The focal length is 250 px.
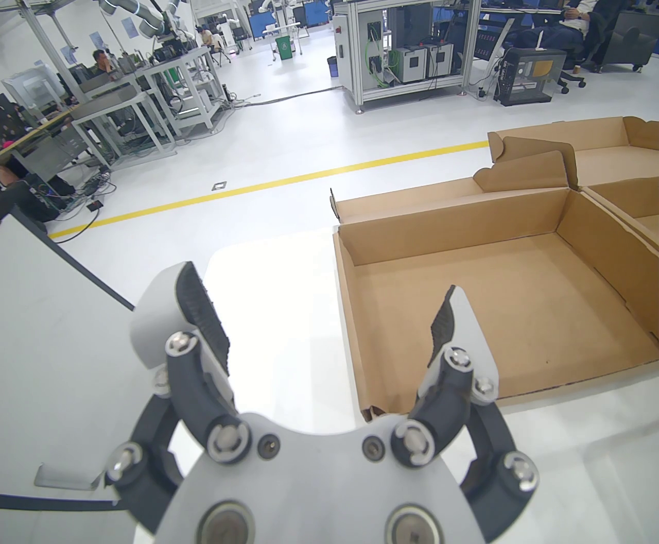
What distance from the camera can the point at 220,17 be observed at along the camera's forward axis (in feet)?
15.96

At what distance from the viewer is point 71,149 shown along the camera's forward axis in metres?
2.87

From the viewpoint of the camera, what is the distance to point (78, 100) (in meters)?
2.74

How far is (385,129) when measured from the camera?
2.35 metres

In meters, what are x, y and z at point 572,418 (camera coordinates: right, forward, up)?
(0.228, 0.202, -0.129)

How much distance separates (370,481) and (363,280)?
0.30 metres

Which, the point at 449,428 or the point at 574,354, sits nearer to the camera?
the point at 449,428

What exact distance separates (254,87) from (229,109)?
0.86 metres

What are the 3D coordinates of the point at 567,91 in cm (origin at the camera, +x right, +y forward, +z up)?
(256.2, 226.8, 192.0)

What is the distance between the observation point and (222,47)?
4.97 metres

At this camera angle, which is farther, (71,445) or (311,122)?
(311,122)

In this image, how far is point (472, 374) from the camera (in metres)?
0.08

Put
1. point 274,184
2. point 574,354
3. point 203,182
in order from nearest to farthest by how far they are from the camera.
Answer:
point 574,354 < point 274,184 < point 203,182

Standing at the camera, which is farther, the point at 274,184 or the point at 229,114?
the point at 229,114

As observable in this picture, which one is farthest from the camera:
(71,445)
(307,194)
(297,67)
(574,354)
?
(297,67)

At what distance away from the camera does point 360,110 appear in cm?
272.4

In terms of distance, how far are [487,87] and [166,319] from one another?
3773 millimetres

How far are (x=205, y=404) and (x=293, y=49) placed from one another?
6980 mm

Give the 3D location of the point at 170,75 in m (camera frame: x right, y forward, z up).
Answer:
(-1.888, 2.898, 2.503)

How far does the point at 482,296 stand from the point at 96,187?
13.126 feet

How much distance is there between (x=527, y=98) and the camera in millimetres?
2229

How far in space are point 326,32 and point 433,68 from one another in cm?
456.4

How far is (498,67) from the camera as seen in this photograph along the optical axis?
2.38 metres
